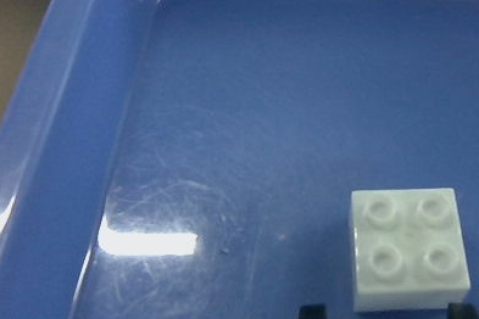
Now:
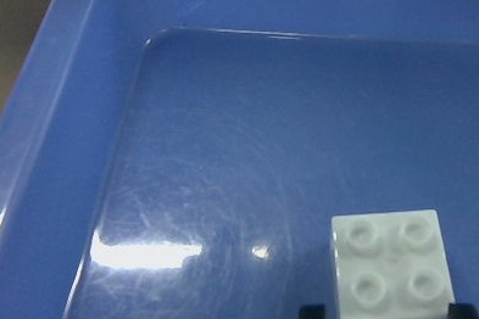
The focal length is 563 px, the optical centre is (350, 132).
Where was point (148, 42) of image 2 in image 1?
[159, 1]
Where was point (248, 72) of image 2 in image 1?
[254, 29]
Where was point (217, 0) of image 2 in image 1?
out of view
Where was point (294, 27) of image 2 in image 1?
out of view
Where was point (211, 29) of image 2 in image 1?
out of view
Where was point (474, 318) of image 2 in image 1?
on the gripper
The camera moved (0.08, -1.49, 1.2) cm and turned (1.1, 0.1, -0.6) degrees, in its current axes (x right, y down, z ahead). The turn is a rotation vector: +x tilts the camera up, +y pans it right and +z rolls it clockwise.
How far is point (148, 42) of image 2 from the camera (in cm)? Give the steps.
Match in image 1: (159, 1)
Lens distortion: small
Without the rotation = (159, 1) rotated by (-1.1, -0.1, 0.6) degrees = (160, 10)
Parallax in y = 10 − 42 = -32 px
Pixels from centre = 10 − 132 = -122 px
Depth = (focal length × move down − pixels from centre × move ahead) ÷ parallax = (563 × (-1.49) − (-122) × 1.2) ÷ (-32) = (-838.87 − (-146.4)) ÷ (-32) = -692.47 ÷ (-32) = 21.6 cm
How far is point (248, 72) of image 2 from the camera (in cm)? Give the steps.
Match in image 1: (254, 29)
Lens distortion: small
Without the rotation = (254, 29) rotated by (-1.1, -0.1, 0.6) degrees = (254, 39)
Parallax in y = 39 − 72 = -33 px
Pixels from centre = 39 − 132 = -93 px
Depth = (focal length × move down − pixels from centre × move ahead) ÷ parallax = (563 × (-1.49) − (-93) × 1.2) ÷ (-33) = (-838.87 − (-111.6)) ÷ (-33) = -727.27 ÷ (-33) = 22.0 cm
